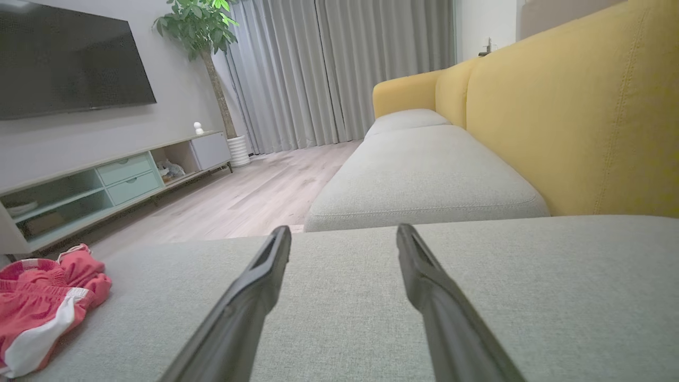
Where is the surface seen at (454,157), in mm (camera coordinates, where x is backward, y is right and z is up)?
(-789, 349, 165)

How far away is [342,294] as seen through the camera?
29.0cm

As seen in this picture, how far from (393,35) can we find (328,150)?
1.59 meters

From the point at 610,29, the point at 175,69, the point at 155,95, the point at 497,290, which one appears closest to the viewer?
the point at 497,290

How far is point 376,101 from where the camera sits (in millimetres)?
2763

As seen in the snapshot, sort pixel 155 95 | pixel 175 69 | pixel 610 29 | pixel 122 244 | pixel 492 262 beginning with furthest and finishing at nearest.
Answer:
pixel 175 69
pixel 155 95
pixel 122 244
pixel 610 29
pixel 492 262

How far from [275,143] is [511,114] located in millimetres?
3592

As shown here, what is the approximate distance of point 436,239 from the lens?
37.3cm

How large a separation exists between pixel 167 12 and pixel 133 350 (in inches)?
146.64

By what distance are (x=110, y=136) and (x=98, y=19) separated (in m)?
0.94

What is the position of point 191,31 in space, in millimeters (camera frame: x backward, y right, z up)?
(-2734, -1597, 1950)

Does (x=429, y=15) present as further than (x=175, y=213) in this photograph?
Yes

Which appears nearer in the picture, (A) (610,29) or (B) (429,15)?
(A) (610,29)

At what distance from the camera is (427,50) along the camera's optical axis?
3.12 meters

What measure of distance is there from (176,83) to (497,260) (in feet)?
11.40

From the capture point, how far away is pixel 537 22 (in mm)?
1197

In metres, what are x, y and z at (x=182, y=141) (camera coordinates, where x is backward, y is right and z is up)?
(-2.454, -1.489, 0.672)

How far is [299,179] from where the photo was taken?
2285 mm

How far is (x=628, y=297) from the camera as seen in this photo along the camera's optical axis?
0.730 ft

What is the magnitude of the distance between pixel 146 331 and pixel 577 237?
1.764 feet

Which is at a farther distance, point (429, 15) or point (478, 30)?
point (429, 15)

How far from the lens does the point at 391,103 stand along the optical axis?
8.829 ft

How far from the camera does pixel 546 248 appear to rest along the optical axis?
0.31 m
